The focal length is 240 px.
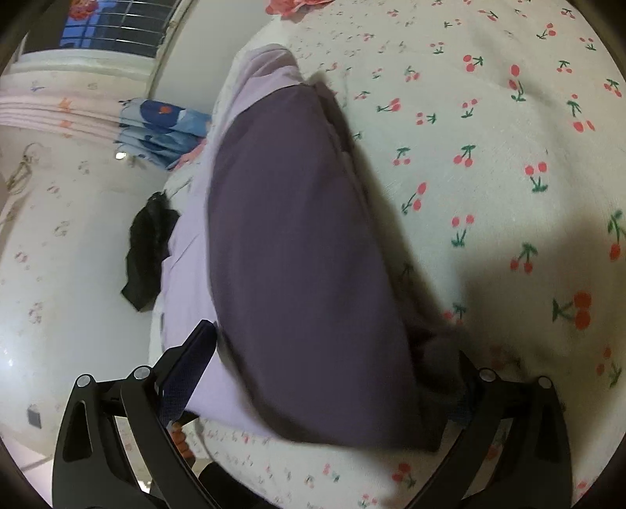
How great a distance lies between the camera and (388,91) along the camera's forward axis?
108 mm

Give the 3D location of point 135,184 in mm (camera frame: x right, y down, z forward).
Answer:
(-1149, -465, 1219)

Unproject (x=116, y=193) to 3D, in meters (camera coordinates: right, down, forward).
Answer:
(-1.283, -0.409, 1.163)

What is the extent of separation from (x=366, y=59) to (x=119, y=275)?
1.48m

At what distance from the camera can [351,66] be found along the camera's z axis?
0.14m

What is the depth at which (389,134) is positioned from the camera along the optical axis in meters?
0.10

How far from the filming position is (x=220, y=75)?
2.550 ft

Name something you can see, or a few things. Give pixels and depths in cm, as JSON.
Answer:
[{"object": "dark cloth", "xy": [149, 250], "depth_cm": 87.3}]

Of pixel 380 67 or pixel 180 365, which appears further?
pixel 380 67

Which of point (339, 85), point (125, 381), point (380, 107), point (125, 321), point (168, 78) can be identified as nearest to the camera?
point (125, 381)

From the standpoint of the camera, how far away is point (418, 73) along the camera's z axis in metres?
0.09

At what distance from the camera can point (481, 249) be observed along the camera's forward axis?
66mm

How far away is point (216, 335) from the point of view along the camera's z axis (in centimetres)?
11.3

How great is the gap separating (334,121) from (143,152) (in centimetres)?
134.6

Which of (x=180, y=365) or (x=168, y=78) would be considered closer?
(x=180, y=365)

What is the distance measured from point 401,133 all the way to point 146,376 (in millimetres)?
146

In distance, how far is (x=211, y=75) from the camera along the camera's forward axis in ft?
2.52
